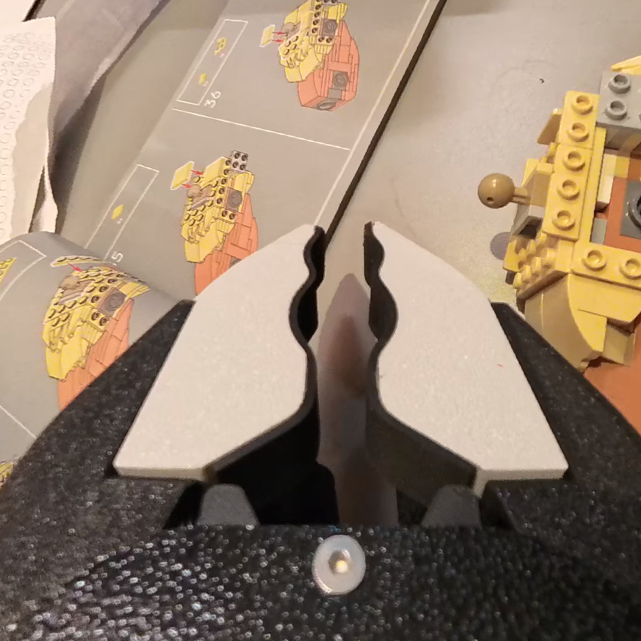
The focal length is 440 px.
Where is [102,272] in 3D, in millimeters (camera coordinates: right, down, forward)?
(-86, -20, 179)

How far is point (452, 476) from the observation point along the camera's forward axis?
0.066m

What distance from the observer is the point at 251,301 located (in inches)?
3.75

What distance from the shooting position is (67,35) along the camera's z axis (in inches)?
9.40

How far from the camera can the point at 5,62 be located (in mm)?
261

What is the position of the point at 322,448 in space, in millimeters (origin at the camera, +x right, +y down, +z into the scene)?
(1, 41, 154)

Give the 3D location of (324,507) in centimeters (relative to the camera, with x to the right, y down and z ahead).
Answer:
(0.2, 5.8, 14.9)

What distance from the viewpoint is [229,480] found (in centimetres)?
6.8

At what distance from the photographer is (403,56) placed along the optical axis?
172 mm

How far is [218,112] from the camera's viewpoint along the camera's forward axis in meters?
0.211

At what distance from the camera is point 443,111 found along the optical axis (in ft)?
0.534

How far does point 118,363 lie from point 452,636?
0.065 meters

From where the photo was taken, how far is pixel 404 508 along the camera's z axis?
139mm
